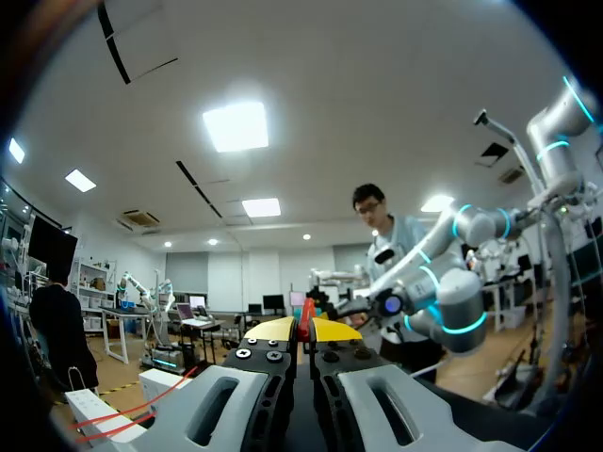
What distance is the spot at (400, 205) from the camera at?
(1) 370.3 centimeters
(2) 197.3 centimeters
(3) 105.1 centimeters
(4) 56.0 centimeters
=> 1
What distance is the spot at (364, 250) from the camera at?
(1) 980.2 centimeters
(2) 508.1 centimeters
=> 2
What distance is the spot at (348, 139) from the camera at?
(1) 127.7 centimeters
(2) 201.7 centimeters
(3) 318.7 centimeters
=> 2
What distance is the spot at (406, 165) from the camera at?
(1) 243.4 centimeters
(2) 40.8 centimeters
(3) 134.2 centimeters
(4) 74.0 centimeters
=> 1
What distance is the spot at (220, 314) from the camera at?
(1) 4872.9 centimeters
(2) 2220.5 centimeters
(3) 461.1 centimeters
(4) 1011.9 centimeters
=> 3
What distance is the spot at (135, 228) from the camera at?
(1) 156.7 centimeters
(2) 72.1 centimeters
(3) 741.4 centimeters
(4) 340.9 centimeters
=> 4
